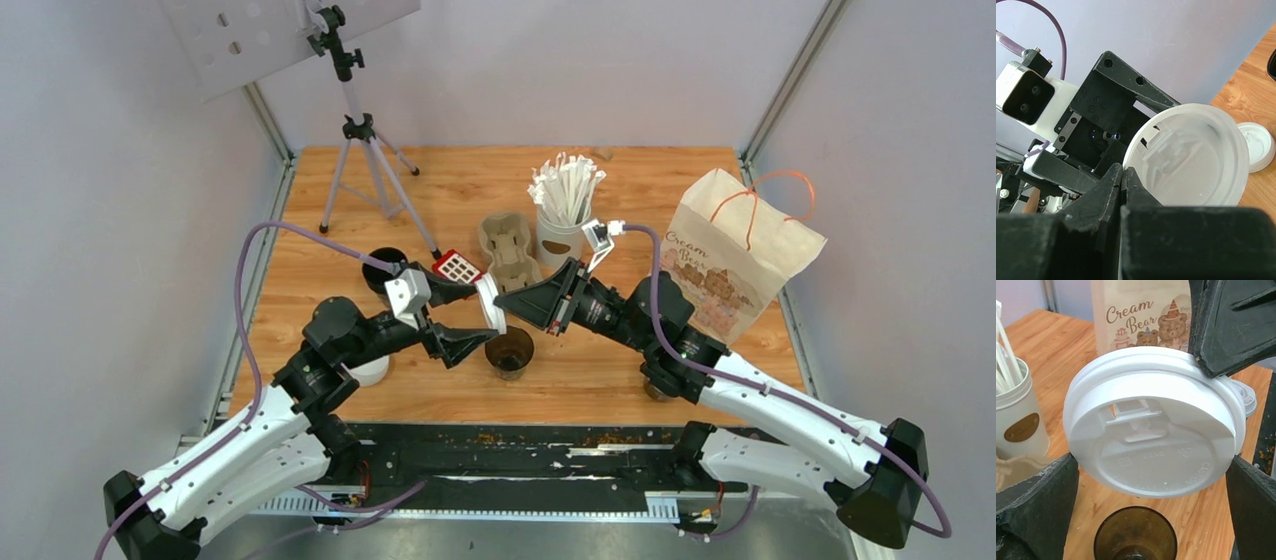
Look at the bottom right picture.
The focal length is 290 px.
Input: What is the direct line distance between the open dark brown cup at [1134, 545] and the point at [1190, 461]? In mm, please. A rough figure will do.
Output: About 292 mm
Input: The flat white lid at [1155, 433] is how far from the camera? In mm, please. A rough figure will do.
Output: About 127 mm
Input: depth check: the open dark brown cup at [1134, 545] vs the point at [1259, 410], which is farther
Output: The point at [1259, 410]
